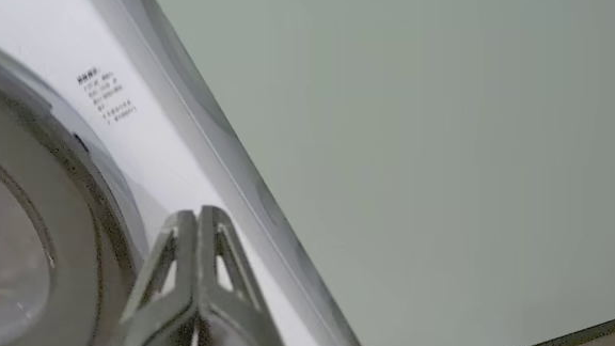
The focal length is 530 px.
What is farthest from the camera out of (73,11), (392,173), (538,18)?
(392,173)

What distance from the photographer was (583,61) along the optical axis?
432 mm

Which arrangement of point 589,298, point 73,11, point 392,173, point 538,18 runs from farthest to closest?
1. point 589,298
2. point 392,173
3. point 538,18
4. point 73,11

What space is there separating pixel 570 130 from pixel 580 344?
30.9 centimetres

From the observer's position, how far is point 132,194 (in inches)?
17.59

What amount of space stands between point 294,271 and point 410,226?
0.118 metres

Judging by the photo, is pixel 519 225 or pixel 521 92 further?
pixel 519 225

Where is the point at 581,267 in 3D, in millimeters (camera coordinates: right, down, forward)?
(241, 84, 536)

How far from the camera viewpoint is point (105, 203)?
401 millimetres

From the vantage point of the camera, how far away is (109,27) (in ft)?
1.209

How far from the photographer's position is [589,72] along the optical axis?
437 mm

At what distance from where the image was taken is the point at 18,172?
1.303 feet

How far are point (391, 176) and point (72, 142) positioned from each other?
0.867 feet

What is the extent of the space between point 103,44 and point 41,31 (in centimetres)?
4.9

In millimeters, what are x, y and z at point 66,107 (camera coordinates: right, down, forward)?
(-197, -53, 401)

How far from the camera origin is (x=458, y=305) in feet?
1.798

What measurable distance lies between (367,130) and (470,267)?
17.4 cm

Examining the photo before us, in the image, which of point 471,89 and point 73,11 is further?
point 471,89

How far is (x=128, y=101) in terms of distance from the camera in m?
0.401

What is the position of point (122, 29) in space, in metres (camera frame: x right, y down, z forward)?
(-0.140, -0.109, 0.375)

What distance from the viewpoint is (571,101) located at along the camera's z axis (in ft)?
1.471

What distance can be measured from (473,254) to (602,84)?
17.5 centimetres
